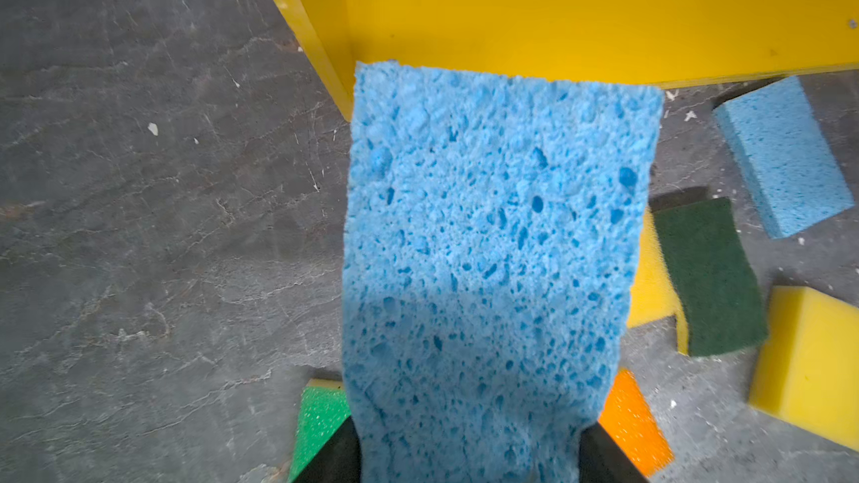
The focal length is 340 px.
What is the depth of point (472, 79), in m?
0.075
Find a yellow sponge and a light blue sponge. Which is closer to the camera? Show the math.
Yellow sponge: pixel (814, 381), depth ~ 25.5 cm
Light blue sponge: pixel (501, 172), depth ~ 7.7 cm
Depths: 7.7 < 25.5
Answer: light blue sponge
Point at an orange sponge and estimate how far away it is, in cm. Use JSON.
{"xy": [627, 421], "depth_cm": 25.1}
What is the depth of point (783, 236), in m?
0.285
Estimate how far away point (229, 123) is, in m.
0.272
